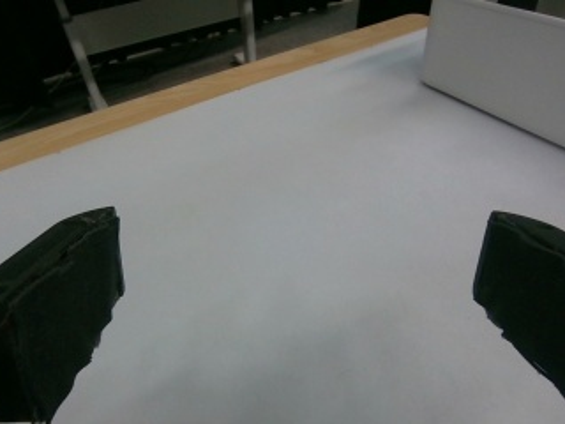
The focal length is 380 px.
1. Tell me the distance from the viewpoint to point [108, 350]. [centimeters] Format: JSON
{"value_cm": 21}
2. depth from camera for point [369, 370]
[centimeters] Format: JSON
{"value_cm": 20}
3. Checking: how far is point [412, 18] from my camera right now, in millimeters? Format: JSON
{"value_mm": 630}
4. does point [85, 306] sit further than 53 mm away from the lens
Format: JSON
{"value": true}
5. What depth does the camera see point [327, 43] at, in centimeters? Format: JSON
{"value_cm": 57}
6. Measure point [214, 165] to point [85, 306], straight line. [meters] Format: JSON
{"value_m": 0.27}
